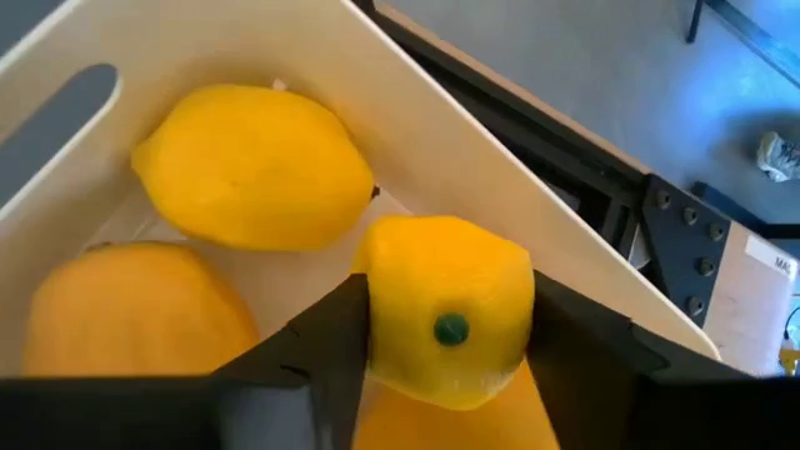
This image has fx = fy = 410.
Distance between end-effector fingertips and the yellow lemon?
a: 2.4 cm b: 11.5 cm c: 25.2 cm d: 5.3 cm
a

